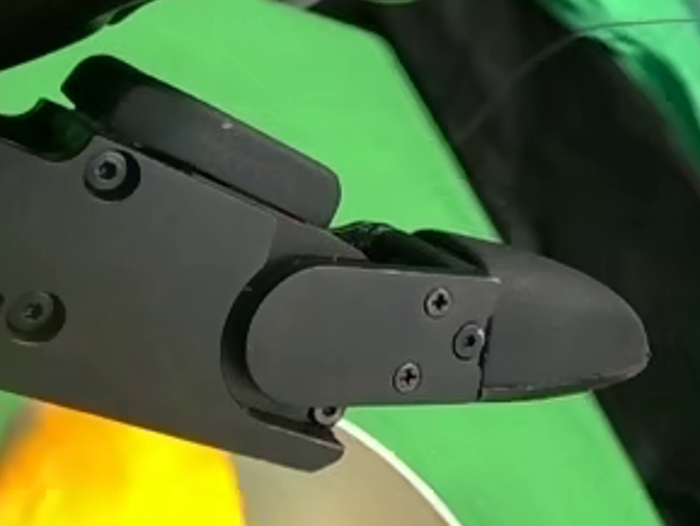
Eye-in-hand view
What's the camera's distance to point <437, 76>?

The range from the camera to point <437, 76> is 1.004 m.

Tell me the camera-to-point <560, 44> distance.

Point <560, 44> sits 0.942 m from the camera.

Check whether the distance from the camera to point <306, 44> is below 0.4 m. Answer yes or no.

No

